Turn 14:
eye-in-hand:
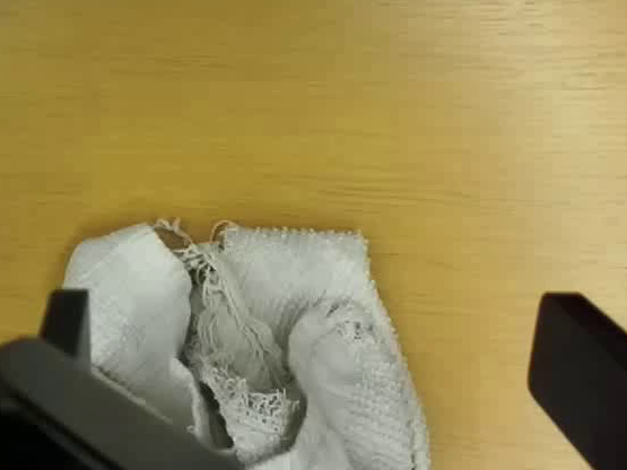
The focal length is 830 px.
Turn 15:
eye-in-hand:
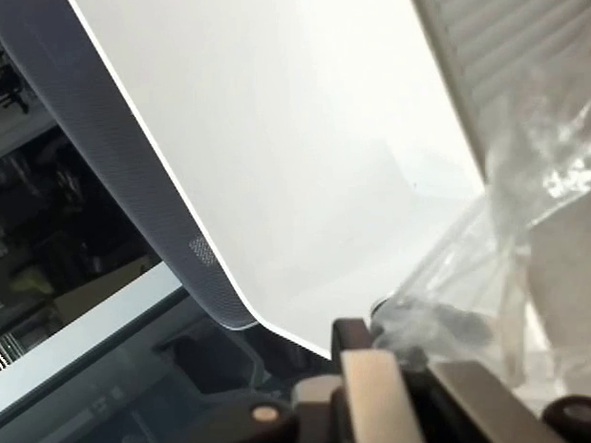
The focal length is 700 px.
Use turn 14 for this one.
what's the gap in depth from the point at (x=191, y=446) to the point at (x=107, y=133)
31.3 centimetres
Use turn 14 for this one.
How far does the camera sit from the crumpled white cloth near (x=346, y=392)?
39.8 centimetres
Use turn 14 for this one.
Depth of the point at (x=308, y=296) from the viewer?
41.2 centimetres
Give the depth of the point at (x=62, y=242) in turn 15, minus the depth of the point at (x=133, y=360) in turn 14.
479.4 centimetres
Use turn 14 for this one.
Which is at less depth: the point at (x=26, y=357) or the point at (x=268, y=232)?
The point at (x=26, y=357)
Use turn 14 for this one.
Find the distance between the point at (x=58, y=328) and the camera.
13.2 centimetres
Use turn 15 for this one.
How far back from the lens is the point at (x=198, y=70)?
48.8 centimetres
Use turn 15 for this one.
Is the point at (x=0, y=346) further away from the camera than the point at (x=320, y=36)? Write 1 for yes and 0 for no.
1
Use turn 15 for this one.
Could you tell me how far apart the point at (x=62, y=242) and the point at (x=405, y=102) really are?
502.6 centimetres
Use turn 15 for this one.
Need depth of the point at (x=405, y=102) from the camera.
49.7 centimetres
